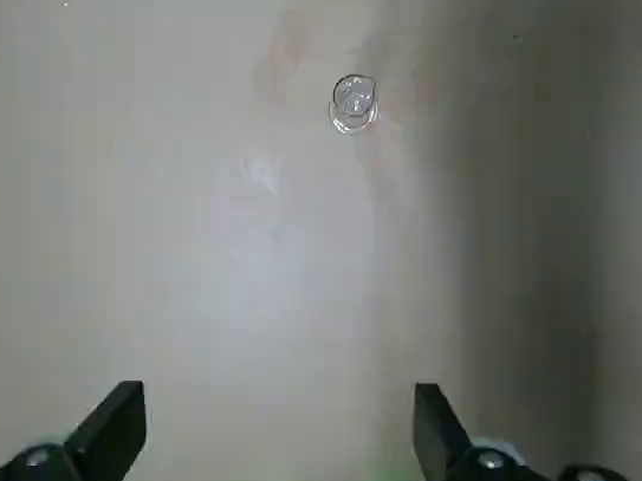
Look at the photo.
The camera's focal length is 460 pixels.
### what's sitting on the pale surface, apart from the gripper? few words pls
a small clear round object

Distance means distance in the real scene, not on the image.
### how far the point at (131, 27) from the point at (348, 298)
~44.2 cm

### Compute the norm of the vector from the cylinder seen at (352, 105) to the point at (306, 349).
~33.4 cm

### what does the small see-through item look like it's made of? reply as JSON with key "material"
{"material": "clear glass or plastic"}

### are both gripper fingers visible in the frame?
Yes, both fingers show at the bottom of the frame.

